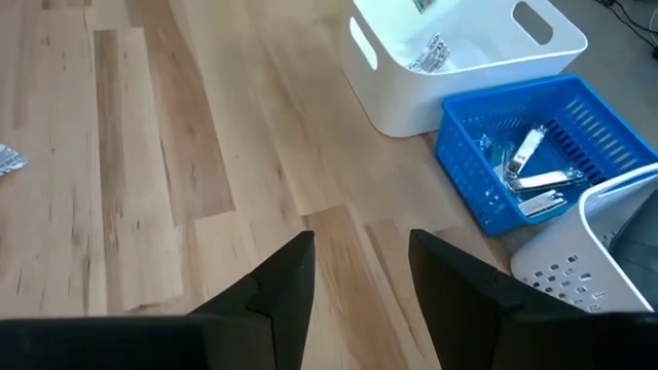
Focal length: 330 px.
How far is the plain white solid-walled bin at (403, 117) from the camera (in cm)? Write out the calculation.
Physical span ≈ 19.8 cm
Opposite edges: (342, 68), (563, 68)
Span in the image = 563 − 342 = 221 px
Distance from the camera = focal length × physical span / span in the image = 330 × 19.8 / 221 = 29.6 cm
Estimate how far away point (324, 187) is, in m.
0.269
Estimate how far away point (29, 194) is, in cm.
23.0
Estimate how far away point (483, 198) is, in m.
0.251
